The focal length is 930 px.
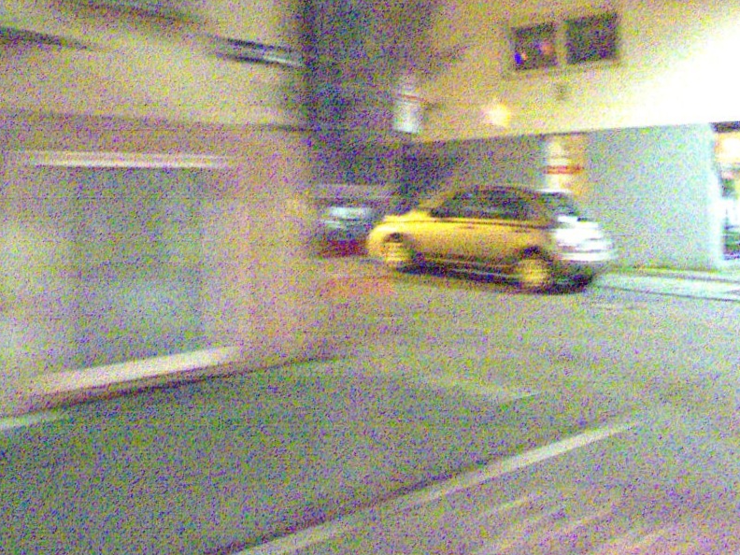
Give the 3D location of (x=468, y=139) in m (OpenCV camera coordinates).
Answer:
(2.37, -3.35, 24.24)

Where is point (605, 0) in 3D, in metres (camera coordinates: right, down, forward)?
(5.15, -6.01, 22.06)

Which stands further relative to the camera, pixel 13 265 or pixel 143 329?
pixel 143 329

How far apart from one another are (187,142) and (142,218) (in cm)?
69

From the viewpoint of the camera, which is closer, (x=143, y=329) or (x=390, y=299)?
(x=143, y=329)

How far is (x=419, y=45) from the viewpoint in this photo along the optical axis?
24820 millimetres

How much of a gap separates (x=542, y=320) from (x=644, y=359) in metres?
2.17

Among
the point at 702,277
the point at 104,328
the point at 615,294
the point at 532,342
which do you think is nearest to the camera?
the point at 104,328

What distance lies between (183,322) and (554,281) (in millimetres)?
8215

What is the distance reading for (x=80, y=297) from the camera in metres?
6.45

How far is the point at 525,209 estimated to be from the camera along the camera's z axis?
15.8 meters

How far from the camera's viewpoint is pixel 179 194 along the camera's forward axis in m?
7.23

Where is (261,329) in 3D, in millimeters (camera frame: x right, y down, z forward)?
(-919, 424, 7878)

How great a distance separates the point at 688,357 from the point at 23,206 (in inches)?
247

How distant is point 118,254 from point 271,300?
162 cm

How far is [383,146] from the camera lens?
25728mm

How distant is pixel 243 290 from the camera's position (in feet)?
25.3

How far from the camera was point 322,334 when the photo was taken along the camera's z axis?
28.2 feet

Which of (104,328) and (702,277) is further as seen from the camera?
(702,277)

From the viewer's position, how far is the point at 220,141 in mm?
7437

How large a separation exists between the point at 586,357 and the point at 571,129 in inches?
568

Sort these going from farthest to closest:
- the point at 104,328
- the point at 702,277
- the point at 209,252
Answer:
the point at 702,277 → the point at 209,252 → the point at 104,328

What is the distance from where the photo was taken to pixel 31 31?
5.21m
